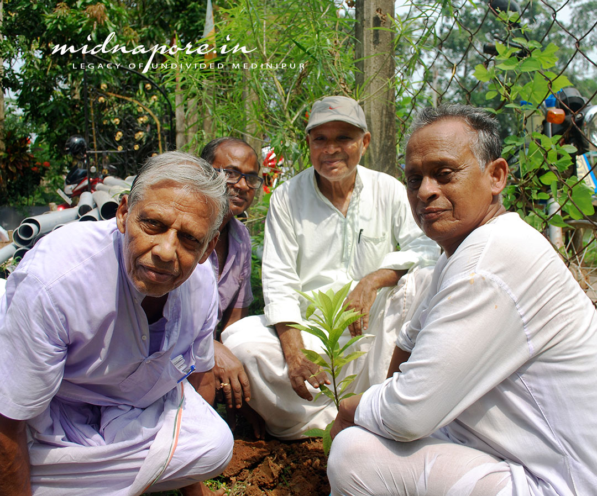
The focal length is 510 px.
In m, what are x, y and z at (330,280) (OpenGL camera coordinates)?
(0.18, -0.18, -2.83)

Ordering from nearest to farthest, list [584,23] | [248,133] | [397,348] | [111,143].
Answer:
[397,348] < [248,133] < [111,143] < [584,23]

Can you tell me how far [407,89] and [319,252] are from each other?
108cm

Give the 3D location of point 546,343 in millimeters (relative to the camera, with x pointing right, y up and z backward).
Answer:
(677, -261, -1381)

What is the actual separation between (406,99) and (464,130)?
1.76 meters

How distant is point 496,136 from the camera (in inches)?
63.8

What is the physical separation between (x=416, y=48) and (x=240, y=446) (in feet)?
7.47

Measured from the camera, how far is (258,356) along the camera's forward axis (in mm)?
2553

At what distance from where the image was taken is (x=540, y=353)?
1.39m

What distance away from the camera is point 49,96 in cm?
1209

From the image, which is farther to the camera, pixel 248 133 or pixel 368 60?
pixel 248 133

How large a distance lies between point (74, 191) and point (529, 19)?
306 inches

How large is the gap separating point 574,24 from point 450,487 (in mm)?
32522

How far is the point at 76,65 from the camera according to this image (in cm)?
1108

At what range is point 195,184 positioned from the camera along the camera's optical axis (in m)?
1.65

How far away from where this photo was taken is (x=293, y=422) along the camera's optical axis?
2615 mm

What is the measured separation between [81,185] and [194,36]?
191 inches

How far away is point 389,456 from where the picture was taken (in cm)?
152

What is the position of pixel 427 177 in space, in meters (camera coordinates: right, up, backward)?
(0.41, 0.22, -1.61)

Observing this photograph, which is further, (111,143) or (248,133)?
(111,143)

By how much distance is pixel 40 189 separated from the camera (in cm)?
1520

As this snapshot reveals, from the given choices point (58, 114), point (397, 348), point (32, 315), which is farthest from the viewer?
point (58, 114)

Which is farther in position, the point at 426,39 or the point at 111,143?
the point at 111,143
